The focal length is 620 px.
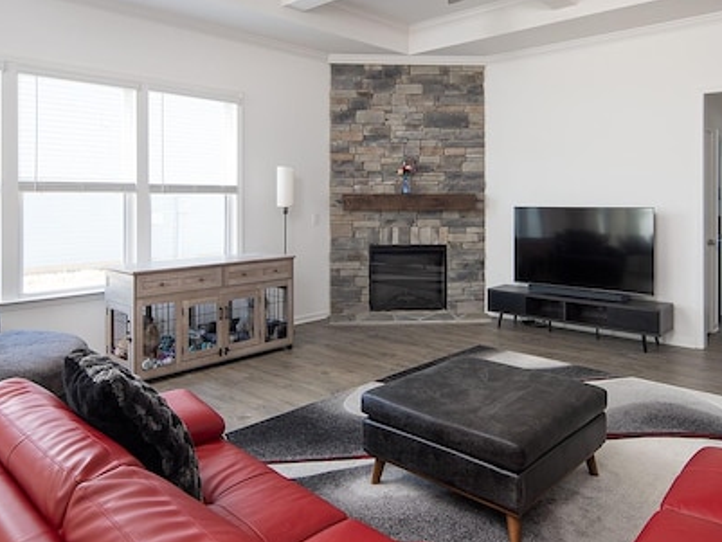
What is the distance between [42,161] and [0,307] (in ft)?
3.62

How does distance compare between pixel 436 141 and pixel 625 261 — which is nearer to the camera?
pixel 625 261

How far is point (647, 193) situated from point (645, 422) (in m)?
2.86

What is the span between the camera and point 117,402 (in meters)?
1.58

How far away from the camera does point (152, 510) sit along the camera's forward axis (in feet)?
3.45

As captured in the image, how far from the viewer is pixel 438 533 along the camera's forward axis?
2423 mm

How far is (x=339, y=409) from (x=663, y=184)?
12.3 feet

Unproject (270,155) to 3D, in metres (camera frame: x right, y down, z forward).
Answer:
(-0.89, -1.16, 6.29)

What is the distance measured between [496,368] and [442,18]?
4332mm

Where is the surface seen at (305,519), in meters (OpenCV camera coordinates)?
(-0.15, 0.69, 1.73)

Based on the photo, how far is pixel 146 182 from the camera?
17.7 ft

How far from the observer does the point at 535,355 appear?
5.19 meters

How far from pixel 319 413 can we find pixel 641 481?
1.88m

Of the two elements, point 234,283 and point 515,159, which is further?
point 515,159

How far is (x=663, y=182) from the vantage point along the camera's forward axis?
5.53m

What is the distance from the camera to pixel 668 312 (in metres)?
5.41

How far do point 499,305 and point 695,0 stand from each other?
328 centimetres

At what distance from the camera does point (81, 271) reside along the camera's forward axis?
16.6 feet

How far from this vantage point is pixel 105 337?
5062 millimetres

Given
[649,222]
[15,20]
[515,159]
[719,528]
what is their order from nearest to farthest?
[719,528] < [15,20] < [649,222] < [515,159]

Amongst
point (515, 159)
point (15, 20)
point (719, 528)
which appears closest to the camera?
point (719, 528)

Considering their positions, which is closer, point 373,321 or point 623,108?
point 623,108

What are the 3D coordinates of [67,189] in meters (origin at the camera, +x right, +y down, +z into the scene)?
(-2.24, -0.62, 4.92)
